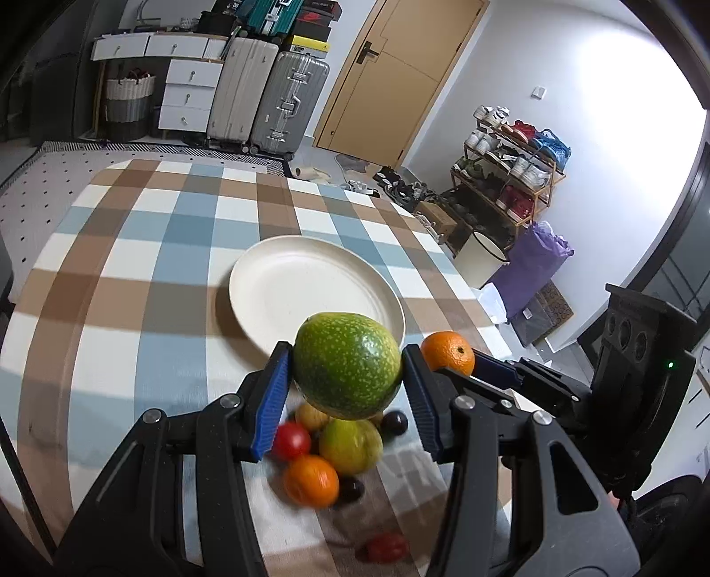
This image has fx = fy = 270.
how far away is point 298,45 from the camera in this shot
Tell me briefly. It's roughly 1248 mm from the lens.
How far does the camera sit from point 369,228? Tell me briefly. Point 369,228 sits about 508 mm away.
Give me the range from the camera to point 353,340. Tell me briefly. It's about 105 mm away.
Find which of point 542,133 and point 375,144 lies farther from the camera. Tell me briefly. Point 375,144 is further away.
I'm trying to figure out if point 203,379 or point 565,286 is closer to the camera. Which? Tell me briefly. Point 203,379 is in front.
